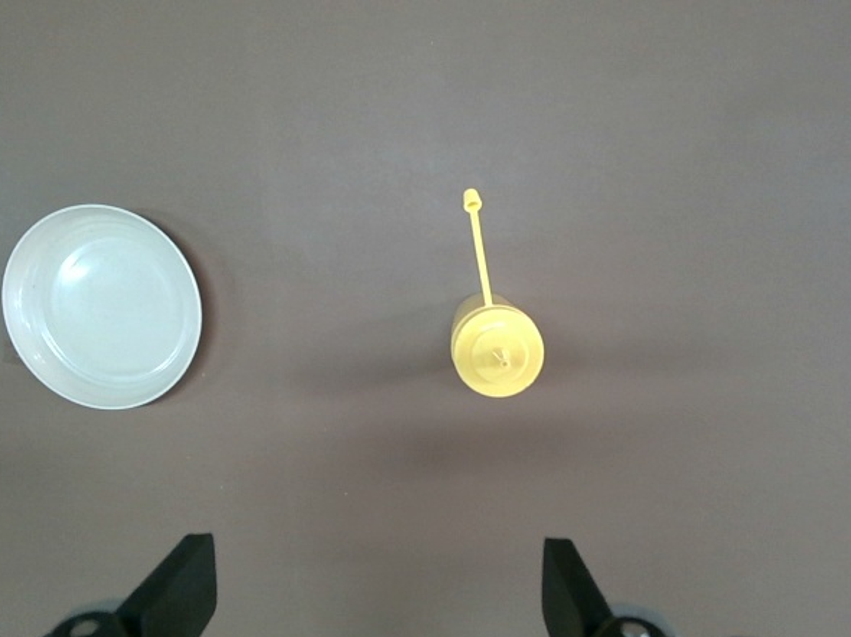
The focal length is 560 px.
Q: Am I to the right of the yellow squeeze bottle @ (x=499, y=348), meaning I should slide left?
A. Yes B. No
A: B.
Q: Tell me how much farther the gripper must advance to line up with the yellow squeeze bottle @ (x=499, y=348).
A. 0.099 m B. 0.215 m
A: B.
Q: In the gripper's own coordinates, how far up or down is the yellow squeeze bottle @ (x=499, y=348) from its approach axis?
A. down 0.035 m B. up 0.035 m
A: B.
